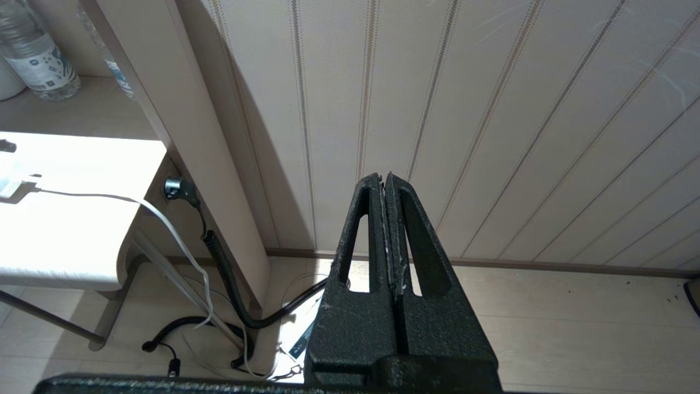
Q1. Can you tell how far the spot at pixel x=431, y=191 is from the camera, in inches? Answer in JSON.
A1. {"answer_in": 35.8}

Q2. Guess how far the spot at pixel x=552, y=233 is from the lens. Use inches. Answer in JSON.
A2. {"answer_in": 40.0}

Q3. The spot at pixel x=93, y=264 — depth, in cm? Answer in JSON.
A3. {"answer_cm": 42.2}

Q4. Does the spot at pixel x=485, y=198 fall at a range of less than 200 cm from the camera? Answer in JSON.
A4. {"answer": true}

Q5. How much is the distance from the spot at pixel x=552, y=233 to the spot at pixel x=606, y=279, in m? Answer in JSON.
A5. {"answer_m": 0.368}

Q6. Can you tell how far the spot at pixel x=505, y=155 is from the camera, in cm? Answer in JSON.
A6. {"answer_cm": 77.5}

